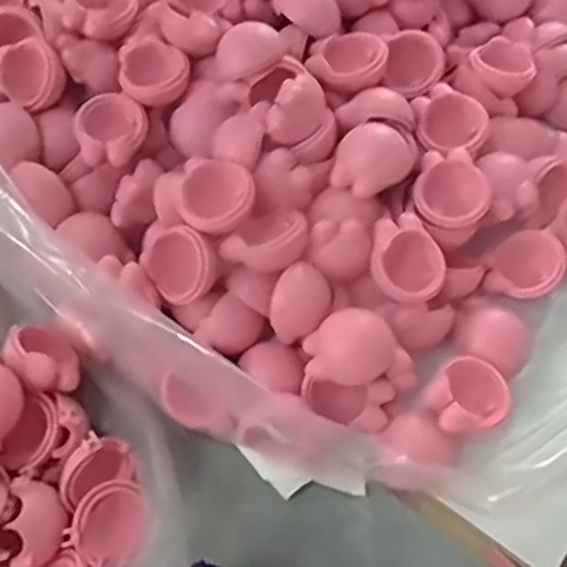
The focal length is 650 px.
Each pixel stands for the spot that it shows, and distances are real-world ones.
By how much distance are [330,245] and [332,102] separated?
7.0cm

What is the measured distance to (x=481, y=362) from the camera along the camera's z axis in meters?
0.250

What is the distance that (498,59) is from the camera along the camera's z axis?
0.297 meters

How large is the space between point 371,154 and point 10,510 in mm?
181

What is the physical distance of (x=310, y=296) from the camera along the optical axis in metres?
0.246

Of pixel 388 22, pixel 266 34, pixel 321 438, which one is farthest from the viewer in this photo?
pixel 388 22

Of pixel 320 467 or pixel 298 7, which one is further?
pixel 298 7

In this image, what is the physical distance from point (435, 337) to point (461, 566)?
0.273 ft

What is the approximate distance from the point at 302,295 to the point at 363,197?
4.5cm

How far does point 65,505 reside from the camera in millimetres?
232

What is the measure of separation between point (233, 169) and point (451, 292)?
0.325 ft

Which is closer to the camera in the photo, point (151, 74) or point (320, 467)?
point (320, 467)

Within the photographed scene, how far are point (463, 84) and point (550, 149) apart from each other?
0.049 metres

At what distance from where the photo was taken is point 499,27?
321 millimetres

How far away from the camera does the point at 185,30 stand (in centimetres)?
27.0

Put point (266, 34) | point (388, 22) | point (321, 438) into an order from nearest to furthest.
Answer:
point (321, 438) → point (266, 34) → point (388, 22)

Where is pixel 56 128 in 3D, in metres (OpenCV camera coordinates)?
(-0.097, -0.066, 0.279)

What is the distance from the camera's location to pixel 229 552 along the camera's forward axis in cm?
23.8

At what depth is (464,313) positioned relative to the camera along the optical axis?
0.266 meters

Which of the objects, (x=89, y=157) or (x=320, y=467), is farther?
(x=89, y=157)

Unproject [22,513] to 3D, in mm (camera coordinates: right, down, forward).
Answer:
(-88, 78, 222)

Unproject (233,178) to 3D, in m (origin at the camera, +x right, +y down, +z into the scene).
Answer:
(-0.019, -0.040, 0.246)

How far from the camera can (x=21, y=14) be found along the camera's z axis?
0.283 m
